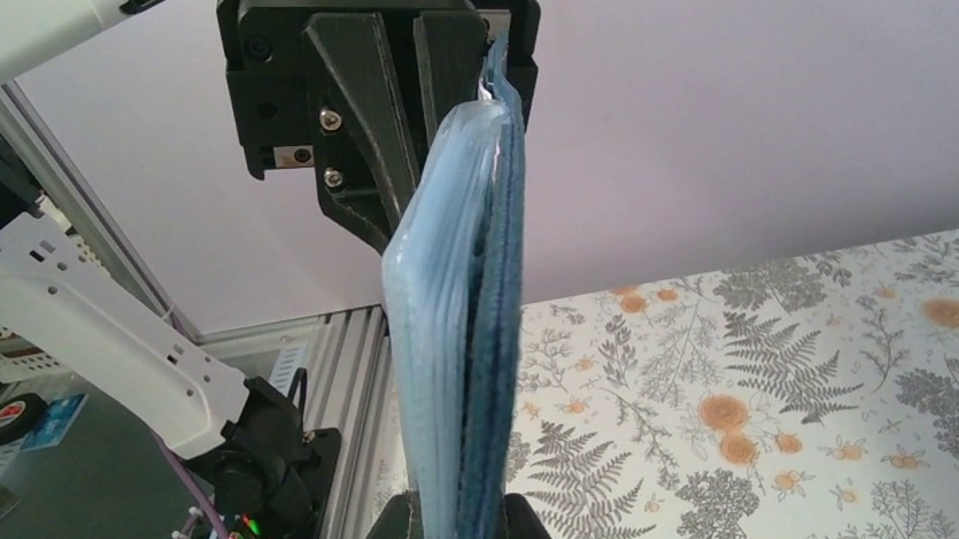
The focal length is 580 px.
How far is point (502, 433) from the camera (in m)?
0.070
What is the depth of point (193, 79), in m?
0.591
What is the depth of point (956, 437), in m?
0.443
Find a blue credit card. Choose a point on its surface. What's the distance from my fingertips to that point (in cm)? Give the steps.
Where the fingertips would meet: at (466, 525), depth: about 9.5 cm
Blue credit card: at (47, 436), depth: about 73.4 cm
Ahead = object depth - fingertip depth = 73.4 - 9.5 = 63.9 cm
Right of the fingertips: about -52.6 cm
Down from the fingertips: about 11.6 cm
Distance = sqrt(ahead^2 + right^2 + down^2) = sqrt(63.9^2 + (-52.6)^2 + 11.6^2) = 83.6 cm
